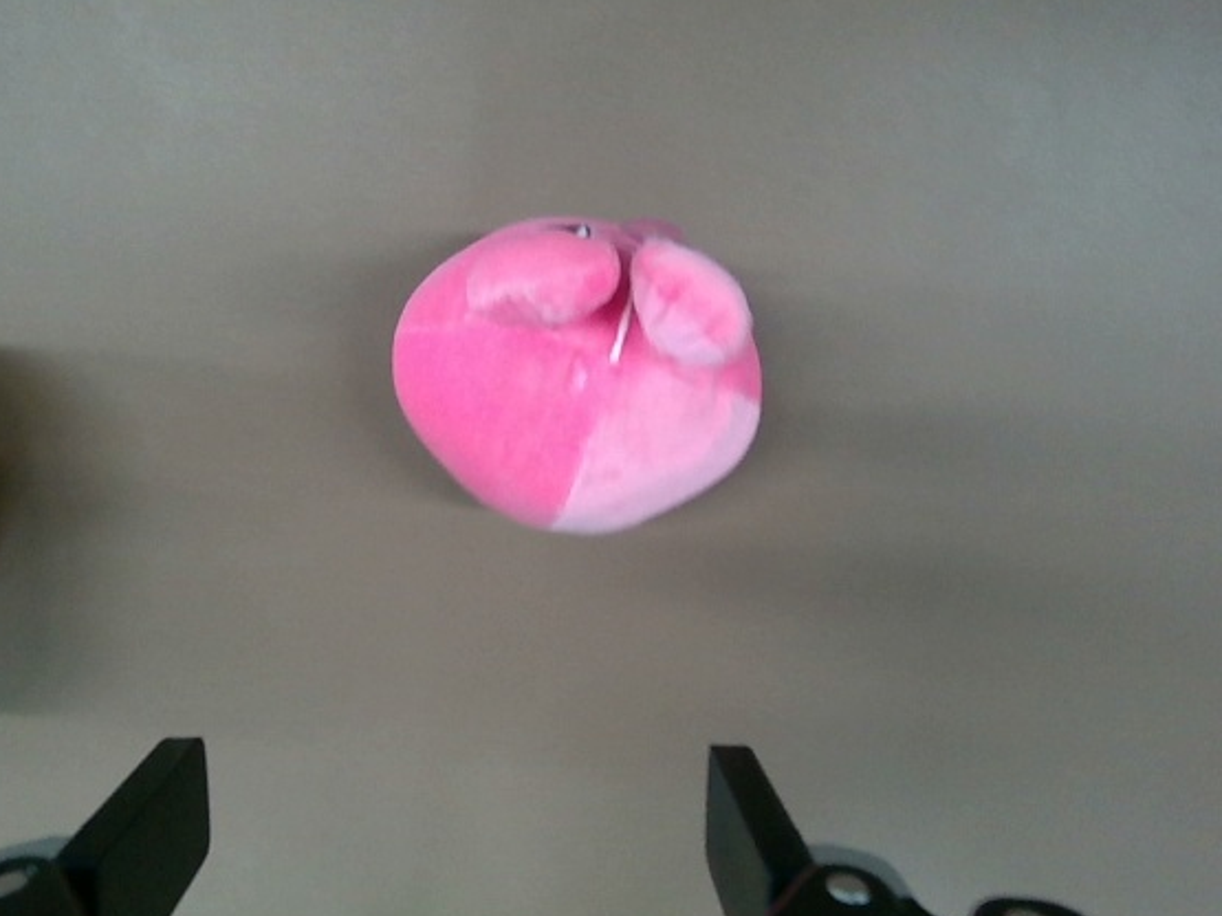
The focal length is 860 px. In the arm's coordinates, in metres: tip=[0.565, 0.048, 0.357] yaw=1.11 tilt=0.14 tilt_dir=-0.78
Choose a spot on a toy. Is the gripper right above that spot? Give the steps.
Toy: pixel (577, 373)
Where the gripper would land: (516, 459)
Error right in the image ≈ 0.027 m
Error up in the image ≈ 0.042 m
Image right, in the arm's axes = (cos(yaw), sin(yaw)) = (cos(1.11), sin(1.11)) = (0.445, 0.896)
Image up, in the arm's axes = (-sin(yaw), cos(yaw)) = (-0.896, 0.445)
Move = error right × image right + error up × image up = 0.027 × (0.445, 0.896) + 0.042 × (-0.896, 0.445) = (-0.026, 0.043) m
Goal = tip + move = (0.565, 0.048) + (-0.026, 0.043) = (0.539, 0.091) m
Length of the move = √((-0.026)² + 0.043²) = 0.050 m
Lined up (within 0.02 m)? 0.050 ≥ 0.02, so no
